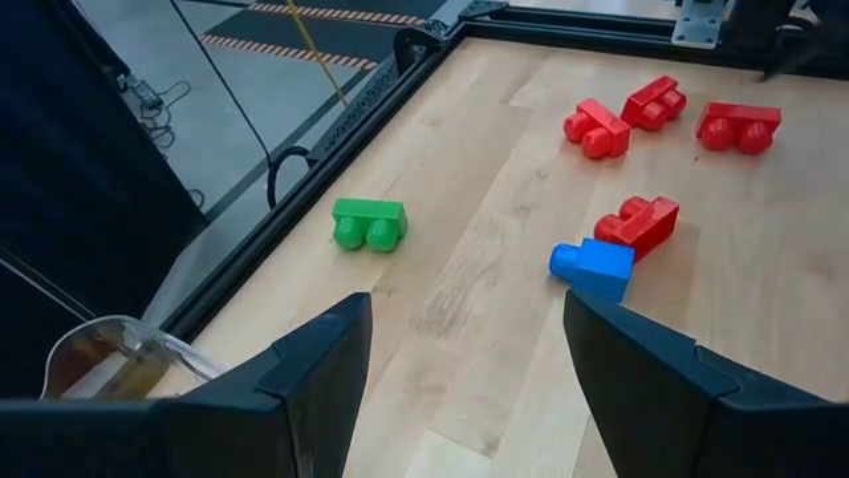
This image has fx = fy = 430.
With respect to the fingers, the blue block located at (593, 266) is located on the right.
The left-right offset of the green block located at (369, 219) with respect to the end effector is 0.063m left.
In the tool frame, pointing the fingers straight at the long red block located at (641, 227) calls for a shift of 0.158m right and 0.049m down.
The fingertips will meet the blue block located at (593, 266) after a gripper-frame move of 0.113m right, 0.070m down and 0.201m forward.
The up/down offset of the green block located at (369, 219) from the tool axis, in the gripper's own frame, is 0.056m down.
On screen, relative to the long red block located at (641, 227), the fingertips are lower.
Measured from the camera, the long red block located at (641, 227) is 0.340m away.
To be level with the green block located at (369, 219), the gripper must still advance 0.272m.
